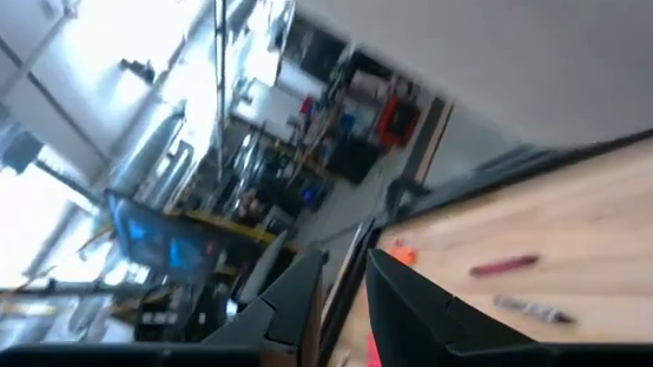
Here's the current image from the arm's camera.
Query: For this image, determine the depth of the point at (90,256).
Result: 13.6 feet
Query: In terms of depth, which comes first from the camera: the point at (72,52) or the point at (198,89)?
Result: the point at (72,52)
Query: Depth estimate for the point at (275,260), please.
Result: 3.9 feet
